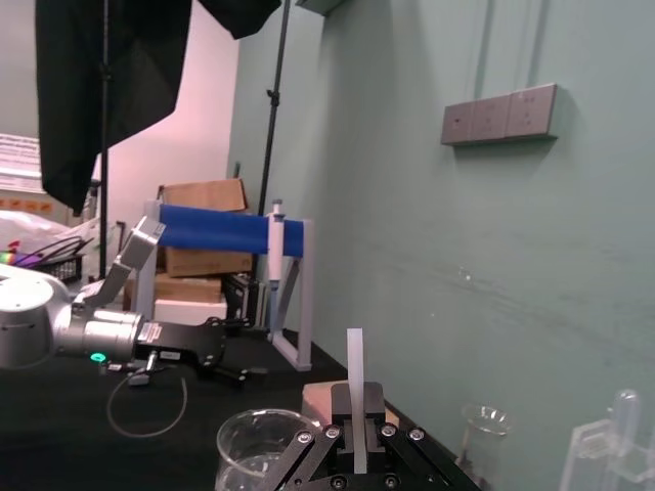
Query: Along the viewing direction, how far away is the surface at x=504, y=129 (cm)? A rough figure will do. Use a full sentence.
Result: Measured from the camera, the surface at x=504, y=129 is 78 centimetres away.
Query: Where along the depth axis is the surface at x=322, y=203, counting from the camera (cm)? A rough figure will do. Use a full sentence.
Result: In camera coordinates, the surface at x=322, y=203 has a depth of 147 centimetres.
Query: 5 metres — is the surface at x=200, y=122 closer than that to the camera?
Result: Yes.
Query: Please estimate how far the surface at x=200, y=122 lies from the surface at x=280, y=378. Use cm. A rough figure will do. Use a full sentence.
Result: From the surface at x=200, y=122 to the surface at x=280, y=378 it is 221 centimetres.
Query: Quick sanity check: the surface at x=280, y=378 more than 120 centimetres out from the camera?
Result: No.
